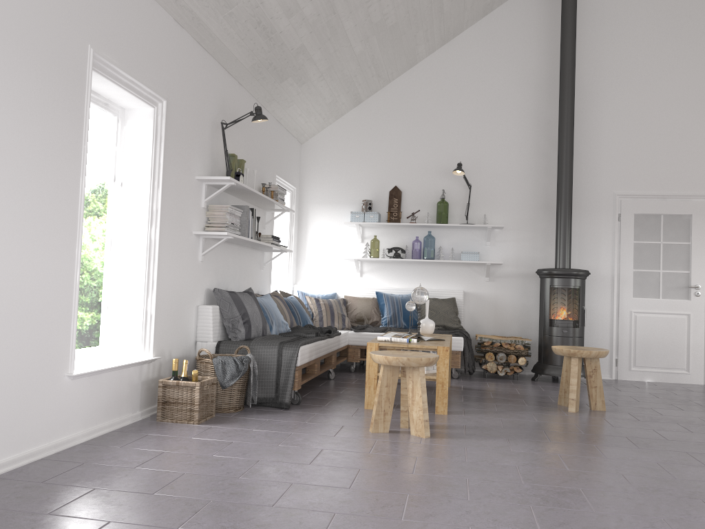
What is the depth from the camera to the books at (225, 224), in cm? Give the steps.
Edge pixels: (206, 223), (240, 224)
Physical span across the view ~ 26.5 cm
Span in pixels = sqrt((240 - 206)**2 + (224 - 223)**2) = 34 px
Focal length ~ 610 px
Distance from the camera = focal length * physical span / span in pixels = 610 * 26.5 / 34 = 475.4 cm
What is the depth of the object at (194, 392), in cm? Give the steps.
Edge pixels: (194, 369), (194, 420)
Physical span across the view ~ 32.4 cm
Span in pixels = 420 - 369 = 51 px
Distance from the camera = focal length * physical span / span in pixels = 610 * 32.4 / 51 = 387.5 cm
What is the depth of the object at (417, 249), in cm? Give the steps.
Edge pixels: (416, 236), (416, 259)
Physical span across the view ~ 26.3 cm
Span in pixels = 259 - 236 = 23 px
Distance from the camera = focal length * physical span / span in pixels = 610 * 26.3 / 23 = 697.5 cm
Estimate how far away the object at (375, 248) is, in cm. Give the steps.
Edge pixels: (375, 235), (375, 258)
Physical span across the view ~ 26.7 cm
Span in pixels = 258 - 235 = 23 px
Distance from the camera = focal length * physical span / span in pixels = 610 * 26.7 / 23 = 708.1 cm
